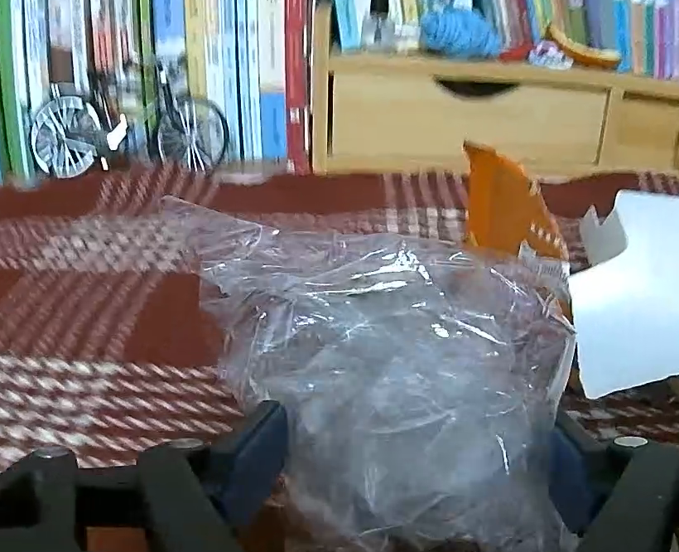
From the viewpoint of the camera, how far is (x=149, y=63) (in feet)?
1.60

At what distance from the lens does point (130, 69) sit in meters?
0.49

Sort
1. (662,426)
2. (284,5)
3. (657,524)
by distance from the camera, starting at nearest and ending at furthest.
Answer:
(657,524), (662,426), (284,5)

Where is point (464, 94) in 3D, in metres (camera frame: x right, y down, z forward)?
(0.100, -0.147, 0.479)

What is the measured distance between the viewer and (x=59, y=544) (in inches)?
2.68

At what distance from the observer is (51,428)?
0.22 metres

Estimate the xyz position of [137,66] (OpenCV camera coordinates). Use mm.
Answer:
(-175, -176, 488)

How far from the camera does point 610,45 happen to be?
479 mm

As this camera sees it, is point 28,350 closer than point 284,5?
Yes

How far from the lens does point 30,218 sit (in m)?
0.39

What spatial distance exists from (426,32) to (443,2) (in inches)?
1.71

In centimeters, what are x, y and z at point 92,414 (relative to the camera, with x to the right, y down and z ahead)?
(-10.0, 5.5, 22.9)

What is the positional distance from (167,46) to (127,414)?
14.27 inches

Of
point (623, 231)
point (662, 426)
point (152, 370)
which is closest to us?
point (662, 426)

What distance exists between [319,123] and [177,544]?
1.467 feet

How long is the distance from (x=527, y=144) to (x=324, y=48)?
186 mm

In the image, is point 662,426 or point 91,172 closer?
point 662,426

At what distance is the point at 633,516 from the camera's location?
0.07m

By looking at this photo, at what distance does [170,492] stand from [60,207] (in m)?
0.37

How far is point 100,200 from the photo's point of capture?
0.41m

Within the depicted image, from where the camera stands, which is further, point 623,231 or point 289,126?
point 289,126

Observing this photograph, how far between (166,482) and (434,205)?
0.34 meters

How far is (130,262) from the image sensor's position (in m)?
0.34
